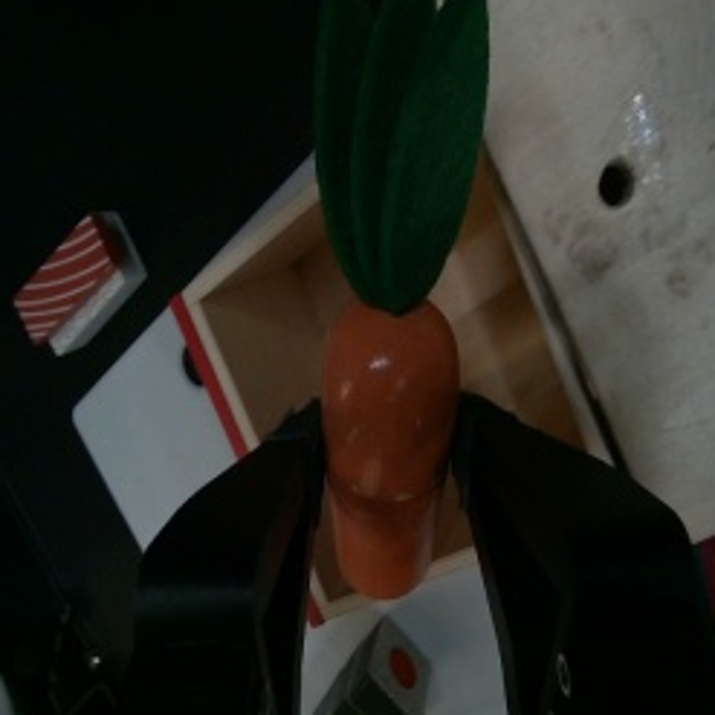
Input: Estimate depth: the point at (180,479). Use cm.
Output: 28.1 cm, roughly.
Input: The point at (120,62) or the point at (603,149), farther from camera?
Output: The point at (120,62) is the farther one.
Input: Need depth of the point at (681,366) from the camera. Use cm.
Output: It's about 13.8 cm away.
Input: Find which of the point at (114,429) and the point at (658,56) lies farther from the camera.
Output: The farther one is the point at (114,429).
Input: What's the camera depth reading for the point at (30,455) in cm?
Output: About 31.5 cm from the camera.
Input: Distance of the point at (180,479) relative to the point at (120,62) in cm?
Output: About 18.4 cm apart.
Input: how far is the point at (114,429) from the point at (603,149) in real life
Use cm.
Output: Around 28.9 cm.
